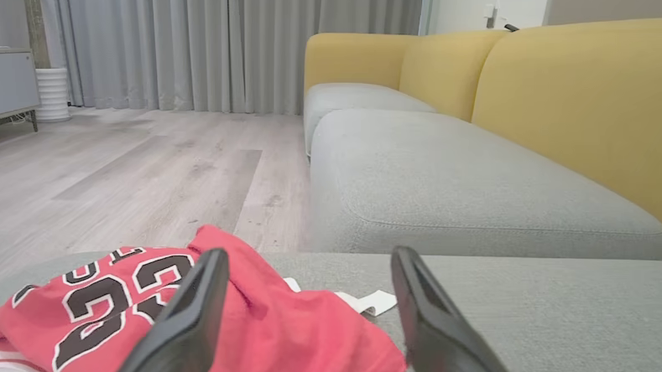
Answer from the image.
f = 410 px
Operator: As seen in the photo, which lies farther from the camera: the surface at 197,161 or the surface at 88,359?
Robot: the surface at 197,161
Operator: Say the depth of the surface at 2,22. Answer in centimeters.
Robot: 261.7 cm
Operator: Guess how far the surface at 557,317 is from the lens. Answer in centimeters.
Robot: 31.9 cm
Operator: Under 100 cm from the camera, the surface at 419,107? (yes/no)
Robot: no
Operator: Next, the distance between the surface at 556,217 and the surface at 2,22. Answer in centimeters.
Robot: 338.1 cm
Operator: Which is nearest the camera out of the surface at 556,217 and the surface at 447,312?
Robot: the surface at 447,312
